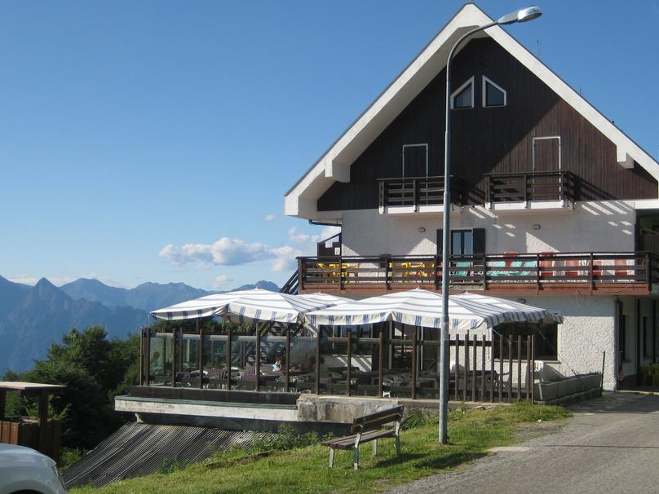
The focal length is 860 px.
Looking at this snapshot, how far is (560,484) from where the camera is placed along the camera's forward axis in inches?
418

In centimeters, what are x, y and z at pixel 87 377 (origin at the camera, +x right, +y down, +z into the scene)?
(-957, 516, 3442)

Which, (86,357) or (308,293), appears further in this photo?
(86,357)

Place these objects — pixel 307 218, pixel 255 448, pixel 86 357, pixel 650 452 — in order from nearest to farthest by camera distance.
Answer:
pixel 650 452 < pixel 255 448 < pixel 307 218 < pixel 86 357

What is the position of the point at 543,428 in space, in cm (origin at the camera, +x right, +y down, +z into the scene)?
(419, 355, 1669)

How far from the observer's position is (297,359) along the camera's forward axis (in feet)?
72.4

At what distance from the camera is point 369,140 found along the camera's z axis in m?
33.3

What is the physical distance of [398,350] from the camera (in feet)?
73.6

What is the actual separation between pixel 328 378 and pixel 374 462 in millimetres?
8809

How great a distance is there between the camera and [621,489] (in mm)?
10185

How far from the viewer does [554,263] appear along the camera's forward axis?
28.9 metres

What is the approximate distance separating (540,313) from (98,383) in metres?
22.4

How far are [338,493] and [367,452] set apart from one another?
359 centimetres

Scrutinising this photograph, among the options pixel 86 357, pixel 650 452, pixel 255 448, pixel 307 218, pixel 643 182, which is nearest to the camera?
pixel 650 452

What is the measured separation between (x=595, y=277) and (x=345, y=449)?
1636 cm

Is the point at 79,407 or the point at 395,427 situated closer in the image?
the point at 395,427

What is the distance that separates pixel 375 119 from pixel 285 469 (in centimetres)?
2122

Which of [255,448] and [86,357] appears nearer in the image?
[255,448]

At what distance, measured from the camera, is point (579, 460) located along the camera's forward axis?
12532 millimetres

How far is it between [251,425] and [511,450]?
9.35m

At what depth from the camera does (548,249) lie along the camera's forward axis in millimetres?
30059

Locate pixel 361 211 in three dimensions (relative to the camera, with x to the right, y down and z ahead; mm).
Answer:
(1247, -1370, 33165)

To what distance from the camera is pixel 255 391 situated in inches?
862
